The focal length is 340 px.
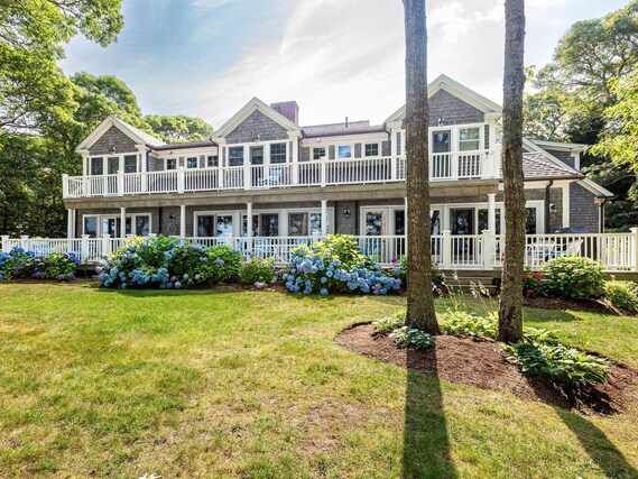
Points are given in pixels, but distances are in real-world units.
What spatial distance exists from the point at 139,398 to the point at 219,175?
1135 cm

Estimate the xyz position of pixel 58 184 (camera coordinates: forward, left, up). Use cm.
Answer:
(2088, 1626, 343)

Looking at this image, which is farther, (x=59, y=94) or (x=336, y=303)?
(x=59, y=94)

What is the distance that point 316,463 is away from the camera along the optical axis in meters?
2.06

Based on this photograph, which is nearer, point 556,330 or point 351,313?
point 556,330

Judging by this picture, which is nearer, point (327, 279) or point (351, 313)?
point (351, 313)

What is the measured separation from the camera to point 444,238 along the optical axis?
359 inches

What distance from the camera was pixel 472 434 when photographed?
2360 mm

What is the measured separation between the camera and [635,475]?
6.59 feet

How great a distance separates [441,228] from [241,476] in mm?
12542

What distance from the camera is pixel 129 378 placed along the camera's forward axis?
10.4 ft

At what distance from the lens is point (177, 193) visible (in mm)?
13533

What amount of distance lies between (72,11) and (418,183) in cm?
1273

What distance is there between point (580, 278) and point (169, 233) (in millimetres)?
15211

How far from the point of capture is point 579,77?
79.8ft

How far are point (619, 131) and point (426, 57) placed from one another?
22096 millimetres

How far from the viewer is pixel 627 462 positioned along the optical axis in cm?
212

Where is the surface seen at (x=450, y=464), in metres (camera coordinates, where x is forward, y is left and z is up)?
(2.05, -0.79, -1.36)

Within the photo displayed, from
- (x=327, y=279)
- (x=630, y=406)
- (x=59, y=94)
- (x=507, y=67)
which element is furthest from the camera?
(x=59, y=94)

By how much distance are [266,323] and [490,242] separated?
6.42m

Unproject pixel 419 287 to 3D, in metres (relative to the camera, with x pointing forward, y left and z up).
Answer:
(4.44, -1.32, -0.63)

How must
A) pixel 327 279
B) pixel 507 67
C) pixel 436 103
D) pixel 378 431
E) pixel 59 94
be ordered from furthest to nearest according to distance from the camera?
pixel 59 94 > pixel 436 103 > pixel 327 279 > pixel 507 67 > pixel 378 431

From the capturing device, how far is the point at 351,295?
7723 mm
